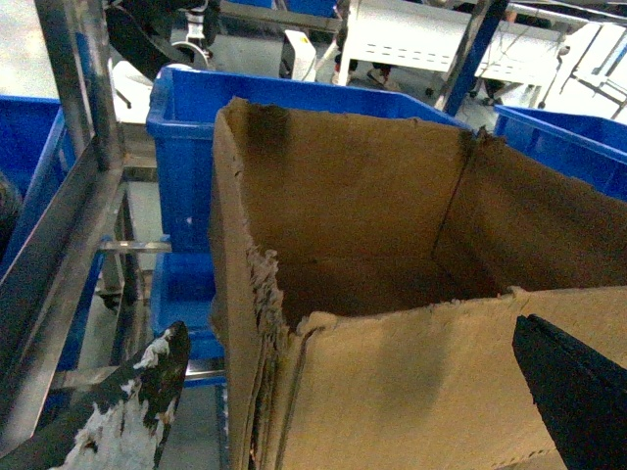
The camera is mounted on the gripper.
Would the hand remain short of the box at (373, 239) following a 94 centimeters forward move along its axis? Write 1 for yes and 0 for no.
=> 0
Need the left-right offset of the box at (373, 239) wrt the fingertips. Tell me briefly.
=> 6.1 centimeters right.
